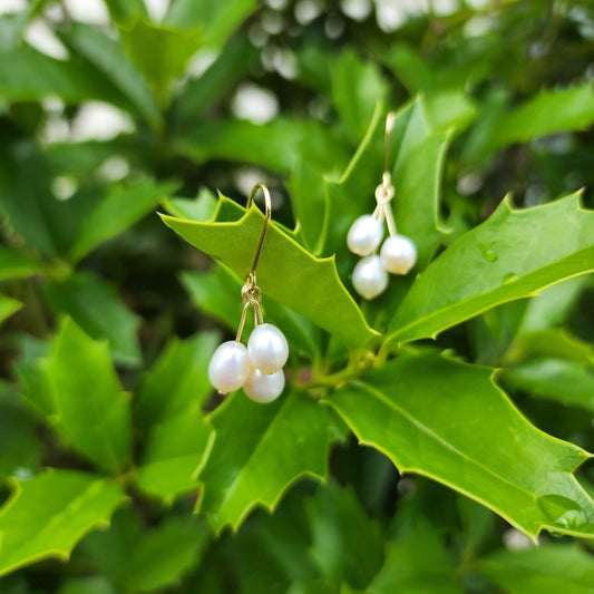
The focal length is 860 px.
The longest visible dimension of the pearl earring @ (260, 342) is 3.1 cm.
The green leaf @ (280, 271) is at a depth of 11.9 cm.
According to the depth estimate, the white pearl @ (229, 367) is 12.5 cm from the camera.
